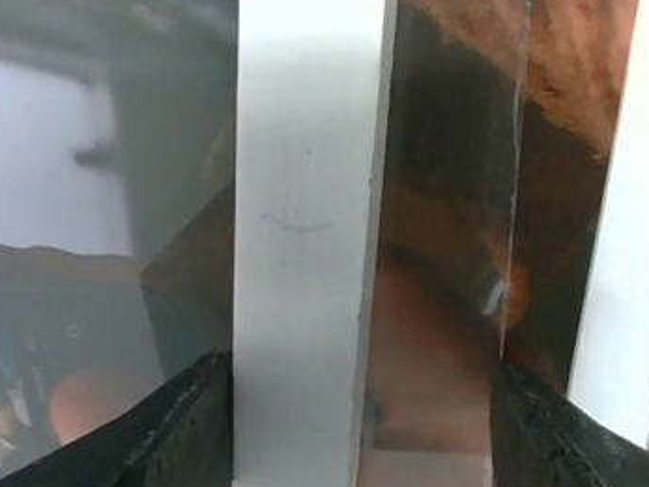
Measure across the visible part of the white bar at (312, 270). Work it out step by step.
True size ≈ 2.1 cm
Endpoints: (236, 269), (371, 272)
Size in the image = √((371 - 236)² + (272 - 269)²) = 135 px
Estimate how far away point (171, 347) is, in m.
0.156
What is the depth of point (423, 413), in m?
0.154
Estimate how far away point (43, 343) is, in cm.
15.9
